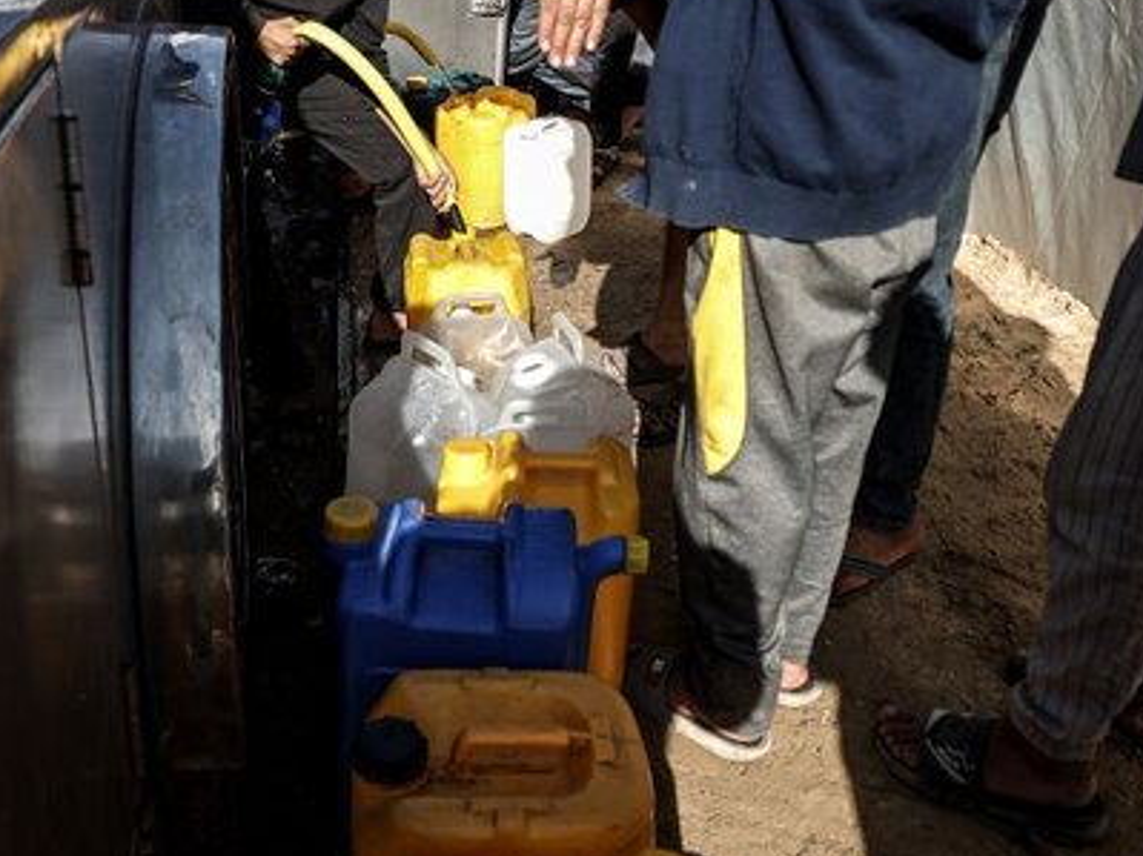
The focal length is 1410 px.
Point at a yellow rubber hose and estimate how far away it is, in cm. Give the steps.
Pixel: (382, 101)
Edges: (307, 18), (462, 224)
Apparent size = sqrt((462 - 307)**2 + (224 - 18)**2) = 258 px
True size ~ 47.2 cm
Distance from the camera = focal length * true size / apparent size = 1410 * 47.2 / 258 = 258.0 cm
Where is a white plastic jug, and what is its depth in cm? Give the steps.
Pixel: (411, 422)
Edges: (370, 496), (445, 347)
Apparent size = sqrt((445 - 370)**2 + (496 - 347)**2) = 167 px
True size ~ 22.5 cm
Distance from the camera = focal length * true size / apparent size = 1410 * 22.5 / 167 = 190.0 cm
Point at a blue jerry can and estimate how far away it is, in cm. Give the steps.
Pixel: (456, 594)
Edges: (339, 614), (623, 568)
Apparent size = sqrt((623 - 339)**2 + (614 - 568)**2) = 288 px
True size ~ 29.7 cm
Distance from the camera = focal length * true size / apparent size = 1410 * 29.7 / 288 = 145.4 cm
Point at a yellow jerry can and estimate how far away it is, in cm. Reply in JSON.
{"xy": [479, 803], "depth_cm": 123.2}
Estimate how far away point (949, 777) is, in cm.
173.6
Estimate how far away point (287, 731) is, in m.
1.791
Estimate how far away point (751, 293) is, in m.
1.499
